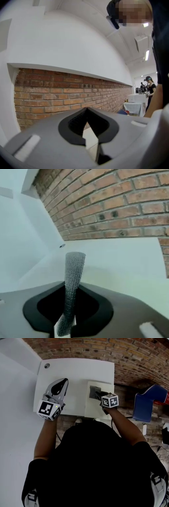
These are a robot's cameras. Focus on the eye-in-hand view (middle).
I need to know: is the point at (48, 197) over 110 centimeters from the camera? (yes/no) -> No.
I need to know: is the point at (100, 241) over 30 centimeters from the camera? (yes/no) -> Yes.
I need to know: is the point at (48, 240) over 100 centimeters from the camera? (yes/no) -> No.
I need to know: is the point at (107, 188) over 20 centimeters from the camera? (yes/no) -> Yes.
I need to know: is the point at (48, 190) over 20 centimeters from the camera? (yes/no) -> Yes.
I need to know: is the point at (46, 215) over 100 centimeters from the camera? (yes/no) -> No.
